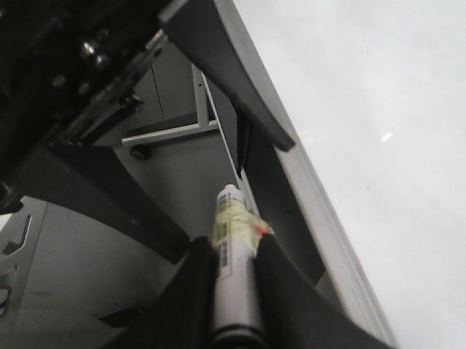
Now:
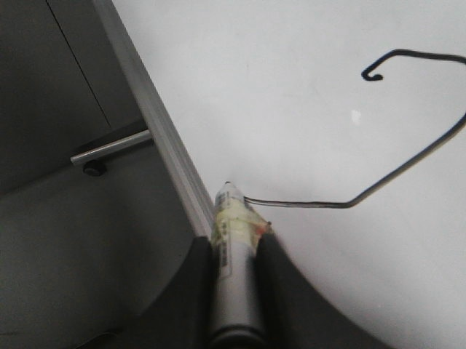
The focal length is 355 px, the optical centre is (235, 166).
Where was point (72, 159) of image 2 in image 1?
[123, 141]
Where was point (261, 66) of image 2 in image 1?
[383, 55]
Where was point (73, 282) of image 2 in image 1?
[106, 255]
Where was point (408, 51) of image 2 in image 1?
out of view
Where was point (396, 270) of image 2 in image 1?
out of view
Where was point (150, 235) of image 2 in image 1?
[183, 224]
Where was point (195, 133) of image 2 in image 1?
[303, 109]
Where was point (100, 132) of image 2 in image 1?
[153, 119]
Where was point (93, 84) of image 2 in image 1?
[157, 73]
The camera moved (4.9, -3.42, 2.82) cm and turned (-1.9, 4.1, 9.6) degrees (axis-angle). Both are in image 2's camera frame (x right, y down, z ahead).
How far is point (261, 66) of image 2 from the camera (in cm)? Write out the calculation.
Same point in image 1: (383, 55)
Lens distortion: small
With the camera's turn undone = (383, 55) rotated by (1.9, -4.1, -9.6) degrees = (335, 24)
Disparity in x = 335 - 261 = 74 px
Pixels from centre = 335 - 235 = 100 px
Depth = (focal length × move right - pixels from centre × move ahead) / disparity = (355 × 4.9 - 100 × 2.82) / 74 = (1739.5 - 282) / 74 = 1457.5 / 74 = 19.7 cm
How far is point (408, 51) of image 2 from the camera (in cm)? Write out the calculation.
Same point in image 1: out of view, so can't triangulate
Depth by eye ≈ 15.0 cm
